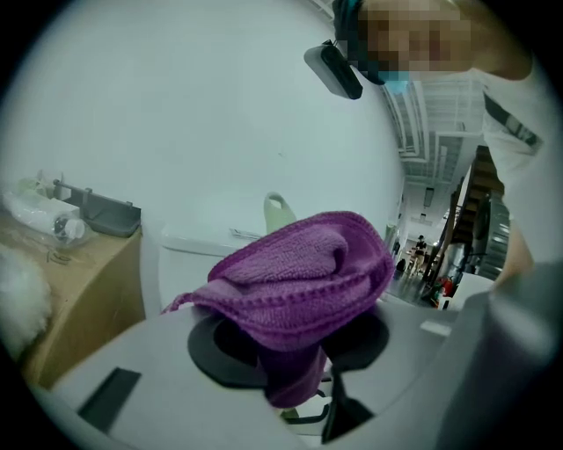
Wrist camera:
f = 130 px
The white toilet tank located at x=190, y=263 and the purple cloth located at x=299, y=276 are 25.3 centimeters apart.
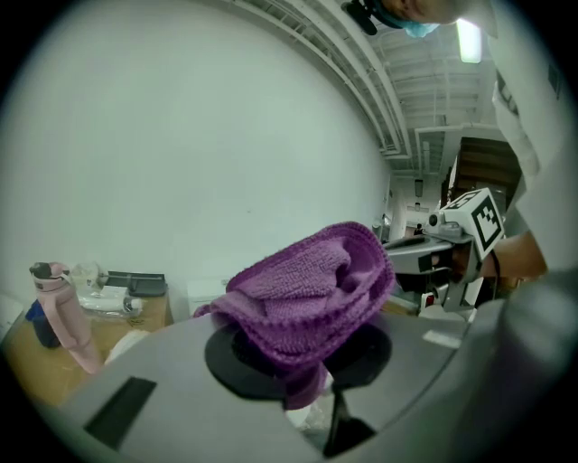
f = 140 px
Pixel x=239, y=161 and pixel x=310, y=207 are 61.8 centimeters apart.
